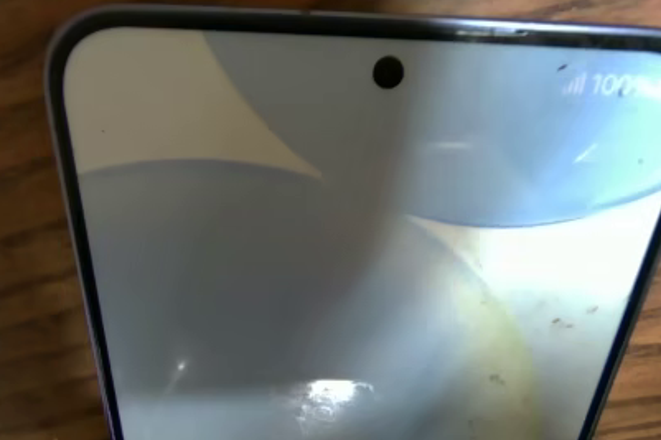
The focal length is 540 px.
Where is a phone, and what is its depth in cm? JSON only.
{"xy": [375, 190], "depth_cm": 6.7}
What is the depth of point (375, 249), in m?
0.071
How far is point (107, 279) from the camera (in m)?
0.071
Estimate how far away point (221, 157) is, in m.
0.064
